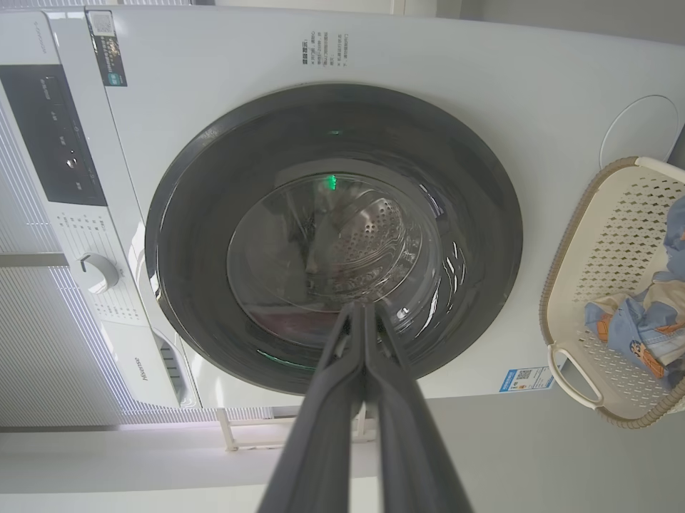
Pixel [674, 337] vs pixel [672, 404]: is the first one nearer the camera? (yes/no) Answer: No.
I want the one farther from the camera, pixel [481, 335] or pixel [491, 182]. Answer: Pixel [481, 335].
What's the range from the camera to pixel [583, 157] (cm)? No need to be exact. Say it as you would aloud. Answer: Forty-four centimetres.
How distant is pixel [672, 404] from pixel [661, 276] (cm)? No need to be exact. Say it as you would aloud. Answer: Twenty-one centimetres.
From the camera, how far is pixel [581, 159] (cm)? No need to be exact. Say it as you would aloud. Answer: Forty-five centimetres.
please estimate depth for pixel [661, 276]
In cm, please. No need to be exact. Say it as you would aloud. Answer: Forty-six centimetres.
